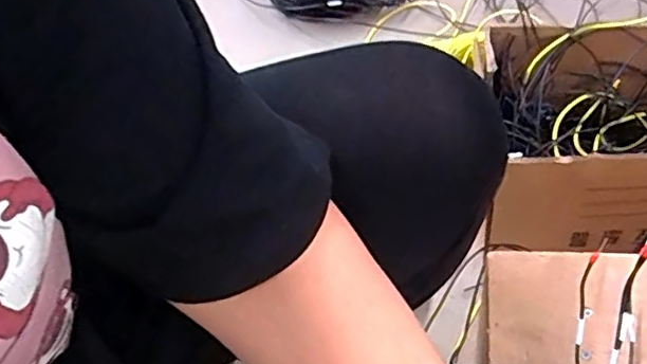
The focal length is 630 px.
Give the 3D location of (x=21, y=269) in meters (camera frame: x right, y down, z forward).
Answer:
(-0.094, 0.030, 0.231)

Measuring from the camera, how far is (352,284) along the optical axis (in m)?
0.309

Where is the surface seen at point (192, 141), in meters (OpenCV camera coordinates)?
(-0.047, -0.014, 0.269)

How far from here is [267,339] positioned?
313 mm

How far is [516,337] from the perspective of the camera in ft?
1.540

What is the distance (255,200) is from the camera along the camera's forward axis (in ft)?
0.914

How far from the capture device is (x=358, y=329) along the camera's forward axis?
29.8 cm

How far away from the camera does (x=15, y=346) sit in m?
0.236

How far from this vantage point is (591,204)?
67.6cm

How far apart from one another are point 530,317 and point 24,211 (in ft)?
1.211

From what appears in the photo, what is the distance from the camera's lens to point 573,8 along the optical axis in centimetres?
112.9

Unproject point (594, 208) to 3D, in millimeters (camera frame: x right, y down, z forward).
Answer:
(308, 28, 680)

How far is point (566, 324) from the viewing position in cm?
47.0
